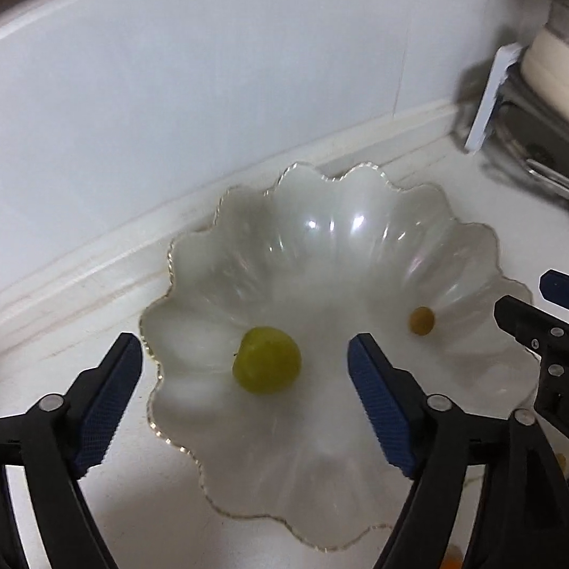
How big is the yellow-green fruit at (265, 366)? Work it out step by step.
Real span ~ 4.5 cm
Edges: (256, 393), (280, 330)
Apparent span = sqrt((280 - 256)**2 + (393 - 330)**2) = 67 px
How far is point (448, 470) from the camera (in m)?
0.048
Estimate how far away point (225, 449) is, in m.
0.181
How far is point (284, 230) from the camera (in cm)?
27.6
